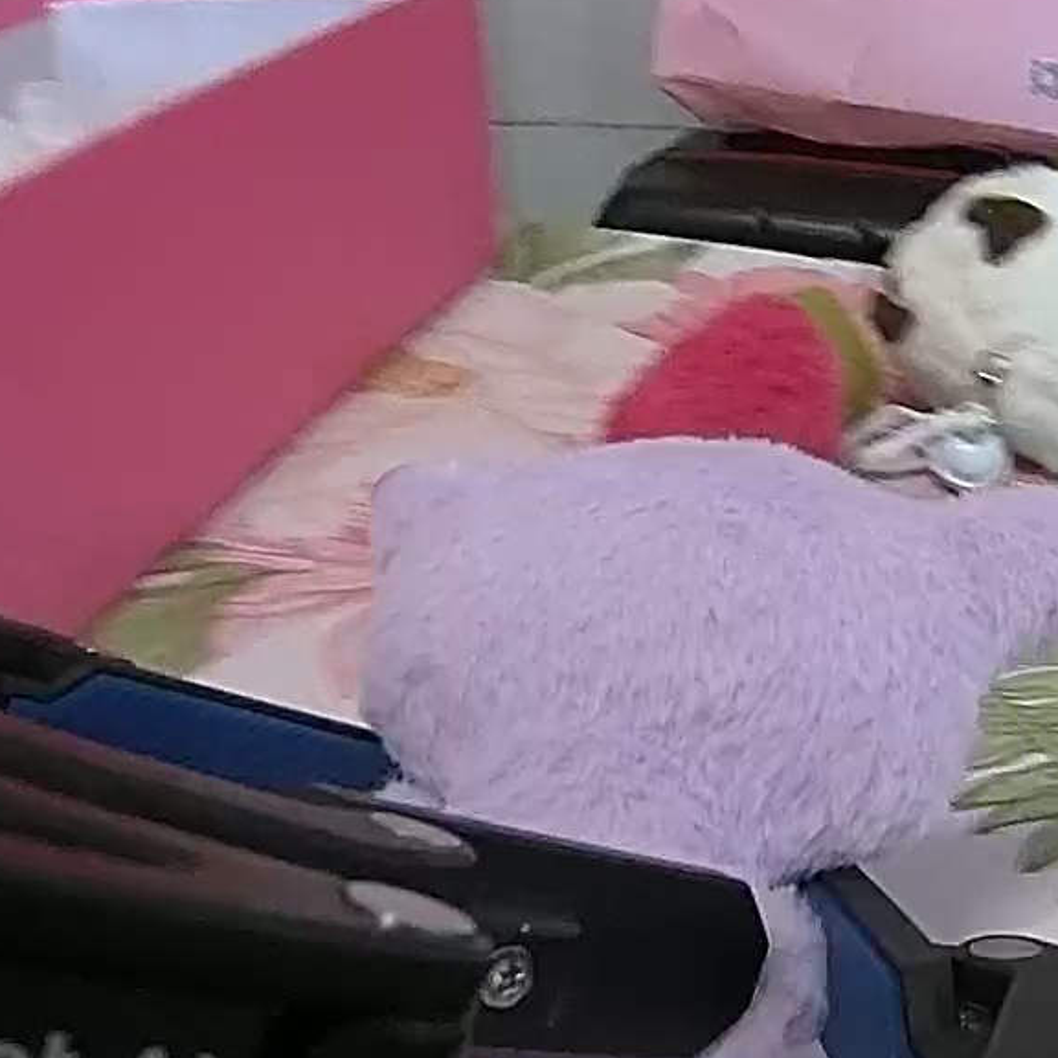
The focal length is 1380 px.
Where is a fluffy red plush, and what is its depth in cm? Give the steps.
Position in the image: (755, 371)
Endpoints: (653, 365), (844, 381)
Size in pixels = sqrt((844 - 653)^2 + (381 - 365)^2) = 192 px
Physical size: about 4.5 cm
Depth = focal length * physical size / size in pixels = 1380 * 4.5 / 192 = 32.3 cm
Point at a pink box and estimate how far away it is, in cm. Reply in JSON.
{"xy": [0, 397], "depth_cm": 26.9}
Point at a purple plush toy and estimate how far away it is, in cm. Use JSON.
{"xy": [706, 654], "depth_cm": 14.0}
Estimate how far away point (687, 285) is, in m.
0.46
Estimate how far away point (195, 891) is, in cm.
6.5
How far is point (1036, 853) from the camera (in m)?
0.25
